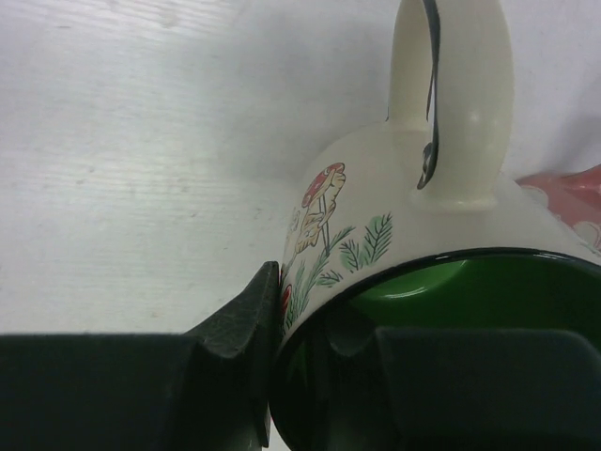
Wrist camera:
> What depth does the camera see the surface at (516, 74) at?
21.0 centimeters
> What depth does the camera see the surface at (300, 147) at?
20.9 centimeters
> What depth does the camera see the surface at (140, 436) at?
2.8 centimeters
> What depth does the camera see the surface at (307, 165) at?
21.4 centimeters
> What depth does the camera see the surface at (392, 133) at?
14.4 centimeters
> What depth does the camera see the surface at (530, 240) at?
7.6 centimeters
